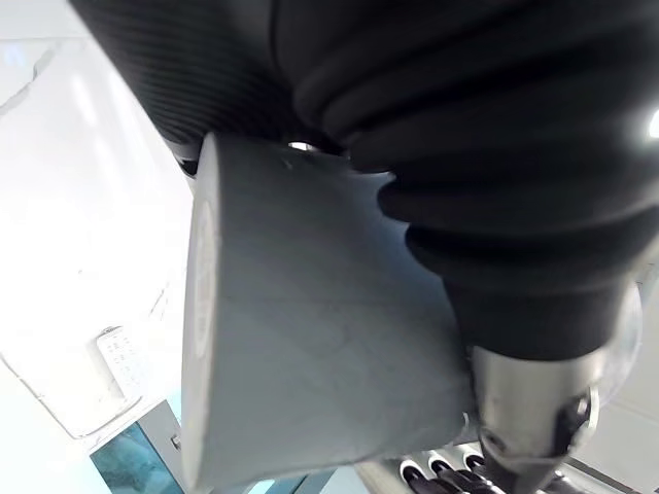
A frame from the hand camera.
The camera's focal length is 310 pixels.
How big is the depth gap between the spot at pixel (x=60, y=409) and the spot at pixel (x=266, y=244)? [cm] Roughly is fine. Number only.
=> 60
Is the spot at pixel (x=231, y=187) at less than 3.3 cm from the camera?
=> no
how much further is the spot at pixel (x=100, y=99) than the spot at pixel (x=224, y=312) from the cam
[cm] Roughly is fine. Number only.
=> 48
